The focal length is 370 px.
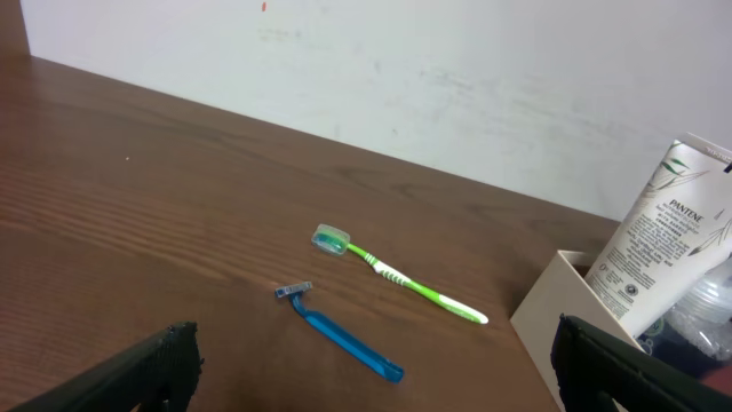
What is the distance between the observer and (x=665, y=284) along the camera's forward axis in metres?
0.24

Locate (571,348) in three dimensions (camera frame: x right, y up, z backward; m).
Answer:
(0.047, -0.033, -0.085)

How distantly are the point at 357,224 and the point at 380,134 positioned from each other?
0.721 ft

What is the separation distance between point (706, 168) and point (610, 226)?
1.445 feet

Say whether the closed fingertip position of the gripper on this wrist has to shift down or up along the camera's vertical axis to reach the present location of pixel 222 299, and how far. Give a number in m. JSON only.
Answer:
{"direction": "down", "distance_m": 0.040}

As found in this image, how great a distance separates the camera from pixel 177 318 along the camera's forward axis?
0.893 ft

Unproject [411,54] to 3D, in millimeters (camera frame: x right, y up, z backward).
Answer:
(61, 220, -534)

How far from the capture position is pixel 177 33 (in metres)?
0.54

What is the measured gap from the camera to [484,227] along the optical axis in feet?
1.67

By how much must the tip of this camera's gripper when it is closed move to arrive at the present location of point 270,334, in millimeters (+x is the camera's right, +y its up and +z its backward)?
(-74, -63, -186)

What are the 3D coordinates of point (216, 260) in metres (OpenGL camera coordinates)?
(-0.135, -0.047, -0.329)

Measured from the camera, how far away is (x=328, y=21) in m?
0.52

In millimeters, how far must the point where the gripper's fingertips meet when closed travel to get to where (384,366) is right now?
201

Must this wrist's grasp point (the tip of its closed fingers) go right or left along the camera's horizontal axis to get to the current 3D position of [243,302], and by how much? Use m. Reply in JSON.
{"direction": "left", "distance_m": 0.100}

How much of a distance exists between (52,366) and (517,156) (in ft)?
1.99

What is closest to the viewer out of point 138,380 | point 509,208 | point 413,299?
point 138,380

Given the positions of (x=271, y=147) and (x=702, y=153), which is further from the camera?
(x=271, y=147)

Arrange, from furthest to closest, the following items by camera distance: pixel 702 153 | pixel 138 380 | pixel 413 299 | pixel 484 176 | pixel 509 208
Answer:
pixel 484 176 → pixel 509 208 → pixel 413 299 → pixel 702 153 → pixel 138 380

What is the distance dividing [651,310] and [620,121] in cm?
41.9

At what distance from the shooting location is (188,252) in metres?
0.33

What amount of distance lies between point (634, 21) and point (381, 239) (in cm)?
45.0

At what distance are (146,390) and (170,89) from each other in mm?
619

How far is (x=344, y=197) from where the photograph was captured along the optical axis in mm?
477

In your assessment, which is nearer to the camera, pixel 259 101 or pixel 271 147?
pixel 271 147

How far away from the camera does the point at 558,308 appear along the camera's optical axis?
1.006ft

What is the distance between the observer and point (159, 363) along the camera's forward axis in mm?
78

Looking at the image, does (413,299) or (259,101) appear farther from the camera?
(259,101)
